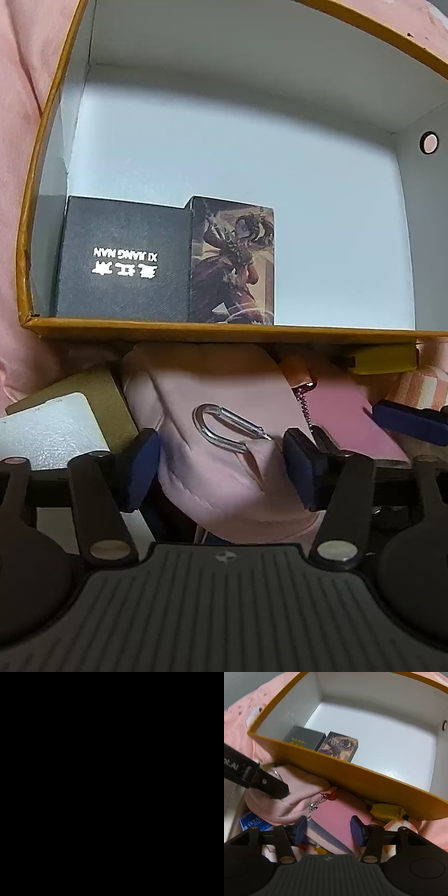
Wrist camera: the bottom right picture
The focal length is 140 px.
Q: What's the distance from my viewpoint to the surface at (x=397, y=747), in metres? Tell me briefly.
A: 0.213 meters from the camera.
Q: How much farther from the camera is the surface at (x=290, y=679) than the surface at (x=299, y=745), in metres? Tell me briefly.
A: It's 0.135 meters deeper.
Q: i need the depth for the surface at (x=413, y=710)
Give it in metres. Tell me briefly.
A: Roughly 0.204 meters.
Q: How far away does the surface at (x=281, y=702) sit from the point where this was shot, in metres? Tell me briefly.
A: It's roughly 0.191 meters from the lens.
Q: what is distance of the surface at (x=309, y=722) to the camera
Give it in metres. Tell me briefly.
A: Around 0.259 meters.
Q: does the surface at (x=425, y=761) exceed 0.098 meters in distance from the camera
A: yes
